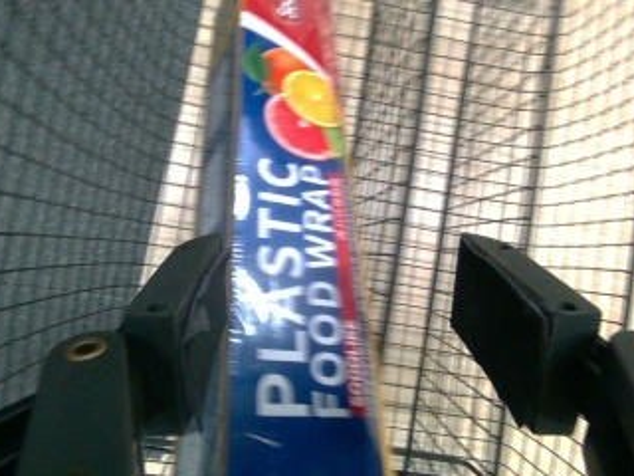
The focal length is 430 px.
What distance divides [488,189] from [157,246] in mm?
240

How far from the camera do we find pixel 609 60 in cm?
33.4

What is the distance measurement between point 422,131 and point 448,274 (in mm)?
105

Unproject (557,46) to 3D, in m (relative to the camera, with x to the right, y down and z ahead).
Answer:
(0.179, -0.143, 0.327)

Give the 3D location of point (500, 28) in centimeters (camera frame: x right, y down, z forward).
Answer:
(13.5, -15.4, 32.1)

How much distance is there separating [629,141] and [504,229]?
12.2cm

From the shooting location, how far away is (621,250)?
1.097ft

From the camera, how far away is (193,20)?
0.306 meters

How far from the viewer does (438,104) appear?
1.032ft

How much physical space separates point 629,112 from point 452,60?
0.474 feet

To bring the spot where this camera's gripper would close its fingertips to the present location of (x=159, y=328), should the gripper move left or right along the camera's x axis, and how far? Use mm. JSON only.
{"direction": "left", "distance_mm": 30}

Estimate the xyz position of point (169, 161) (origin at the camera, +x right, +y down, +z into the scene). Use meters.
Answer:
(-0.103, -0.053, 0.294)

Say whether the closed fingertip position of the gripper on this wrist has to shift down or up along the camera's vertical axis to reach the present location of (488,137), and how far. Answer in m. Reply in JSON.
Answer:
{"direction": "up", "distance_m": 0.080}

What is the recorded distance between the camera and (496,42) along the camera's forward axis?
32.1cm

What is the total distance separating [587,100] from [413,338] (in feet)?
0.730

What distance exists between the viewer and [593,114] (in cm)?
33.2

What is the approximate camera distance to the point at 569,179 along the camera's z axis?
329 millimetres

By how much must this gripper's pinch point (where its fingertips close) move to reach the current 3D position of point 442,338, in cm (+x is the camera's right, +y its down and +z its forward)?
(8.5, 6.5, 19.9)

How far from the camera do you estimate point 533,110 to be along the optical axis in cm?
32.5

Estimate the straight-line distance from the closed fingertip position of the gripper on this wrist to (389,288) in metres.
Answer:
0.202

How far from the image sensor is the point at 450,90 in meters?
0.316
